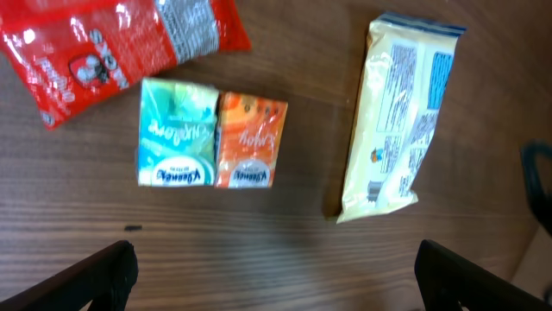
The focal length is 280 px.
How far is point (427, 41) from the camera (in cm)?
28.3
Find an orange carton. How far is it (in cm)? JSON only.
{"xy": [252, 115], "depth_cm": 21.4}
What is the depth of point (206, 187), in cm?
24.5
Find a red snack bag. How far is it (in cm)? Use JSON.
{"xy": [83, 47], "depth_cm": 14.7}
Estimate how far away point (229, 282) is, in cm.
29.2
